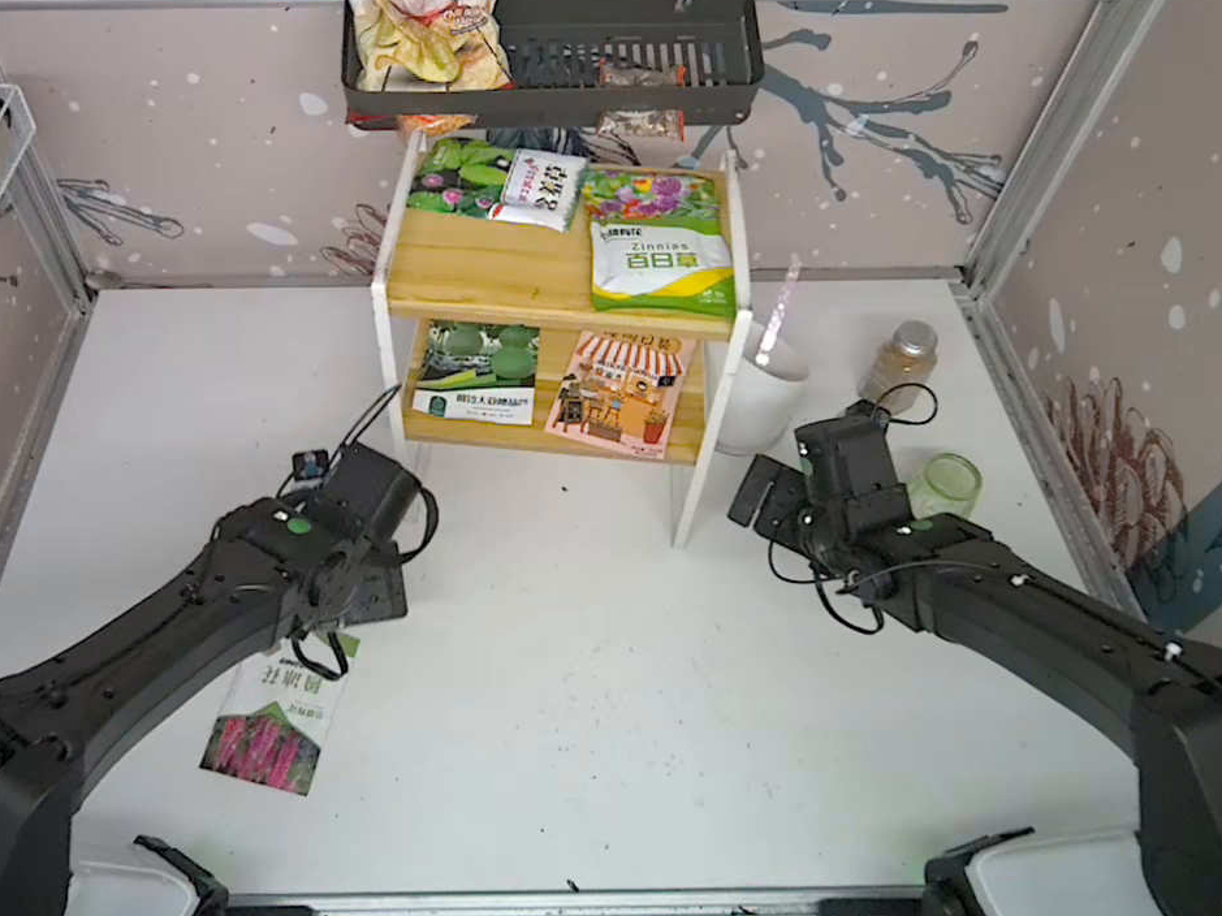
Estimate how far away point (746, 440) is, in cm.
98.4
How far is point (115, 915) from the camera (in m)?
0.560
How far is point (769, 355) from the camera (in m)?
1.032
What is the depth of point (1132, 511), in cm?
99.8
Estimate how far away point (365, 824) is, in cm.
81.9
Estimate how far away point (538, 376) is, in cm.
93.0
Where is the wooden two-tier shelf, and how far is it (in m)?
(545, 306), 0.755 m
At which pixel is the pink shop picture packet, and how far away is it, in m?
(625, 392), 0.910 m
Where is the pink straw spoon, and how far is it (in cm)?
(769, 336), 103.5 cm
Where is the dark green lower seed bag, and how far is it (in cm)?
(486, 375), 92.9 cm
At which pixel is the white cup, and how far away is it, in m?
(787, 362), 1.028 m
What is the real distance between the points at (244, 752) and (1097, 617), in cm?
68.0
